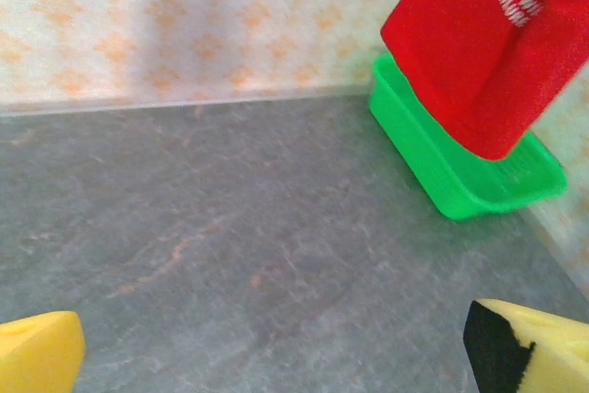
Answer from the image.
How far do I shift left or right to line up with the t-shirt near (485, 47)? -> 0.196 metres right
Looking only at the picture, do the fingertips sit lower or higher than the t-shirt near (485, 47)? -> lower
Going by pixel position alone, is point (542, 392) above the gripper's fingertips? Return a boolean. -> false
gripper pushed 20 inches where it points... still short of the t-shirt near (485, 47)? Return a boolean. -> false
